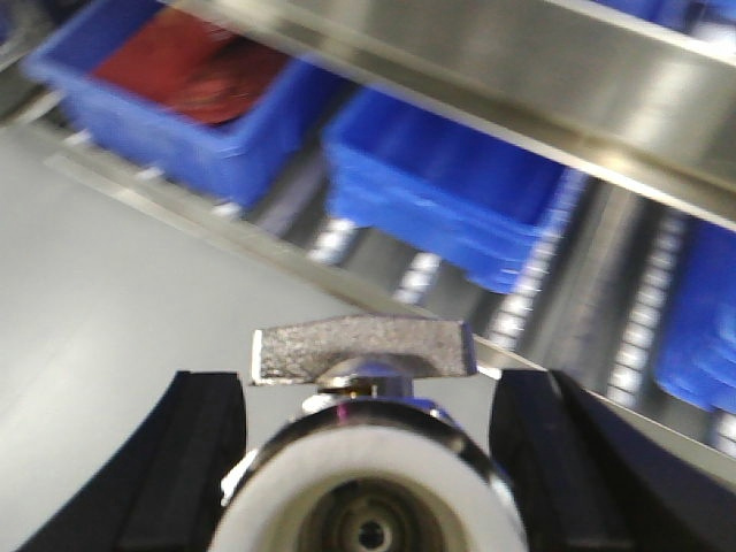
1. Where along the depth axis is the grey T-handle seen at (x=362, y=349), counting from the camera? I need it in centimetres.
12.5 centimetres.
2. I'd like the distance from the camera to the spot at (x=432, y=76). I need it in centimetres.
39.0 centimetres.
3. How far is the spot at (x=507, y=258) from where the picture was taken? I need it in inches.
30.8 inches.
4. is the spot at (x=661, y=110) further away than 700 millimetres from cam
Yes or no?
No.
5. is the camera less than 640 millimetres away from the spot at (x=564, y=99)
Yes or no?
Yes.
